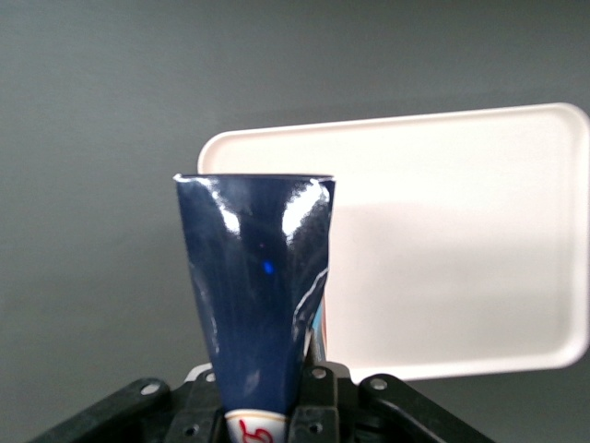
Out of the point at x=550, y=77 and the cookie box at pixel x=259, y=295, which is closer in? Answer in a sentence.
The cookie box at pixel x=259, y=295 is closer.

What is the depth value of the point at x=90, y=48? Tell me briefly.
Approximately 305 millimeters.

Is the camera more than 200 millimeters away from the tray at pixel x=460, y=249? (yes/no)
yes

What's the distance to the point at x=390, y=78 from the camera position? Answer in a sentence.
It's 308 millimeters away.

